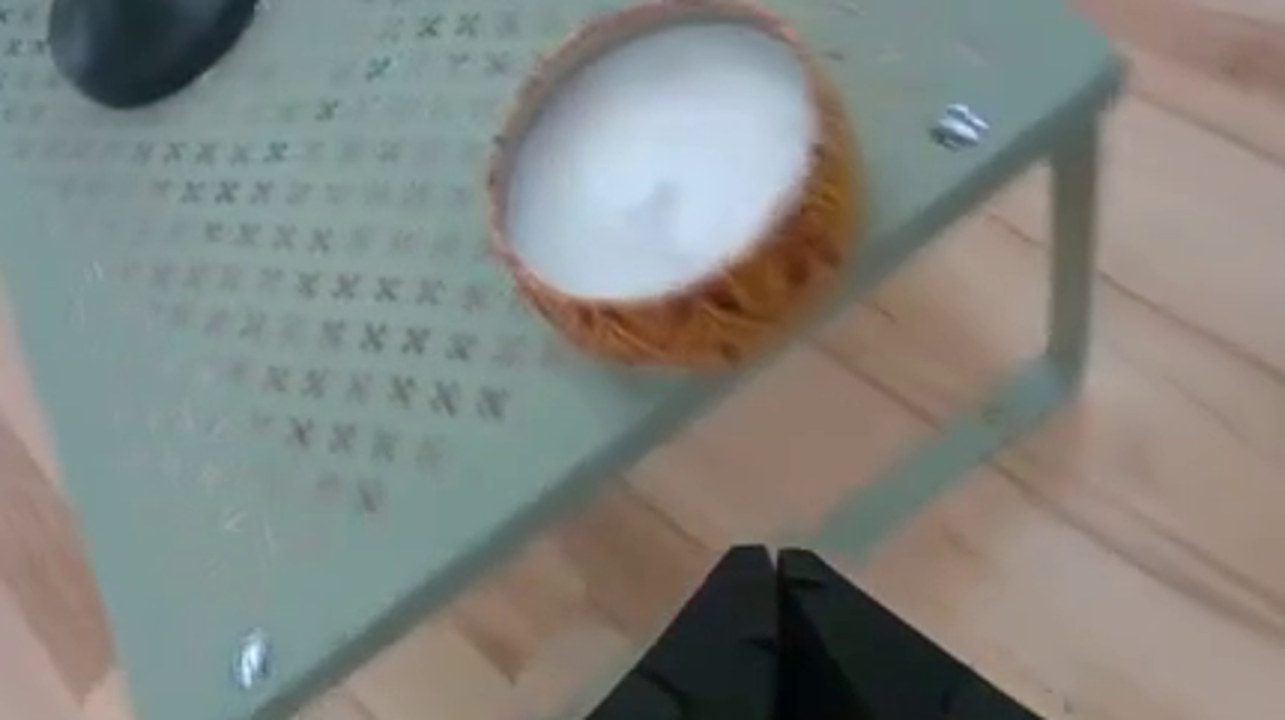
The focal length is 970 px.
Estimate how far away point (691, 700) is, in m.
0.07
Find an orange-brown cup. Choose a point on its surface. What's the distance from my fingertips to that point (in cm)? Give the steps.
Where the fingertips would meet: at (777, 588), depth ≈ 10.9 cm
Orange-brown cup: at (673, 177), depth ≈ 16.4 cm
Ahead = object depth − fingertip depth = 16.4 − 10.9 = 5.5 cm
Right of the fingertips ≈ -1.2 cm
Down from the fingertips ≈ -6.0 cm
Distance = √(ahead² + right² + down²) = √(5.5² + (-1.2)² + (-6.0)²) = 8.2 cm
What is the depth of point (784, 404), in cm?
33.4
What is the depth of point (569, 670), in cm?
33.1
